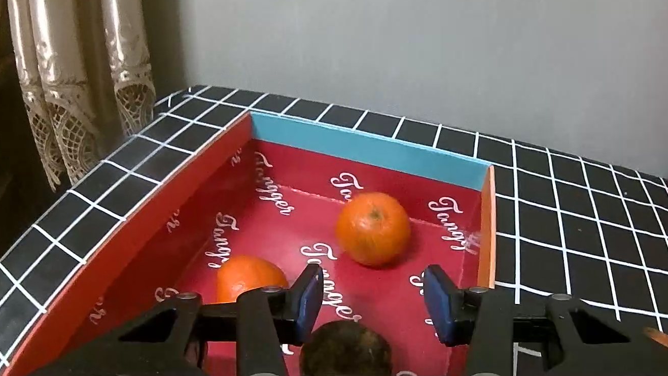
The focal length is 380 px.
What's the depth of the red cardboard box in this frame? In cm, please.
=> Approx. 24 cm.
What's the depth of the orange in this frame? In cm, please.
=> Approx. 22 cm.
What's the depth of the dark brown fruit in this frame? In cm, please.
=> Approx. 15 cm.
